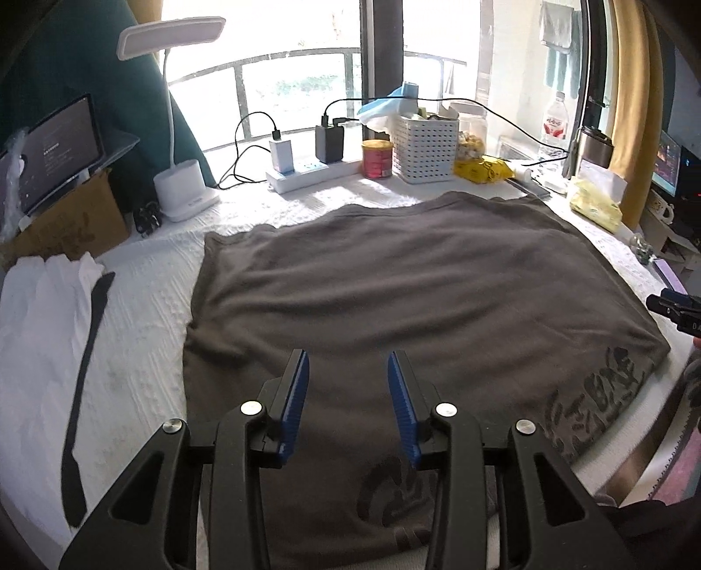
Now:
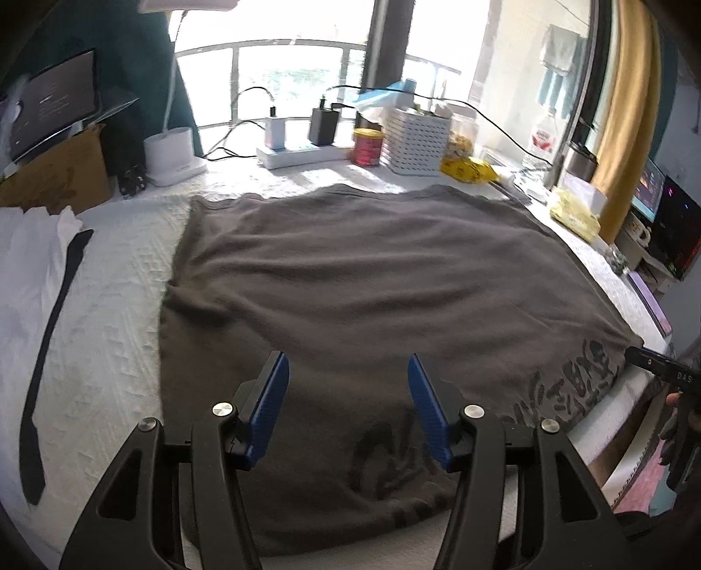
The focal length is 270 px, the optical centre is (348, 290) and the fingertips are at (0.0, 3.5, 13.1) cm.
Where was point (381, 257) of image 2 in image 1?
[394, 282]
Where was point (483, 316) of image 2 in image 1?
[499, 336]
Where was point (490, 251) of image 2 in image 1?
[508, 262]
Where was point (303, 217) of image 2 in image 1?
[314, 246]
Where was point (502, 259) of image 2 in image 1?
[520, 269]
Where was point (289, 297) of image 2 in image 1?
[302, 336]
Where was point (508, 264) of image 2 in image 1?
[528, 273]
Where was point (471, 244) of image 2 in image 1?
[488, 256]
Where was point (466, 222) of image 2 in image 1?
[482, 231]
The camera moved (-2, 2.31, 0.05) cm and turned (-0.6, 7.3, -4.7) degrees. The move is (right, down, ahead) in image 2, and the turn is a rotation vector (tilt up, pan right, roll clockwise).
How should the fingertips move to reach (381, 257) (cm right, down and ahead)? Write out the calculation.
Same point in image 1: (394, 282)
Lens distortion: small
Corrected for the turn = (394, 282) rotated by (0.6, -7.3, 4.7) degrees = (360, 282)
Disparity in y = 282 - 257 = 25 px
Pixels from centre = 282 - 290 = -8 px
Depth = (focal length × move down - pixels from centre × move ahead) / disparity = (270 × 2.31 - (-8) × 0.05) / 25 = (623.7 - (-0.4)) / 25 = 624.1 / 25 = 25.0 cm
Right of the camera = (x - centre x) × depth / focal length = (381 - 348) × 25.0 / 270 = 3.1 cm
Down from the camera = (y - centre y) × depth / focal length = (257 - 290) × 25.0 / 270 = -3.1 cm
From the fingertips = (right, down, depth) - fingertips = (3.1, -3.1, 25.0) - (0.0, 3.5, 13.1) = (3.1, -6.6, 11.9) cm
If I closed now, would that point be between the fingertips? no
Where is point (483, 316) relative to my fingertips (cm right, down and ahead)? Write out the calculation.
Same point in image 1: (499, 336)
Lens distortion: too large to triangulate
Depth by eye ≈ 21.2 cm
Right of the camera ≈ 11.6 cm
Down from the camera ≈ 2.3 cm
From the fingertips = (right, down, depth) - fingertips = (11.6, 2.3, 21.2) - (0.0, 3.5, 13.1) = (11.6, -1.2, 8.1) cm
If I closed now, would that point be between the fingertips? no
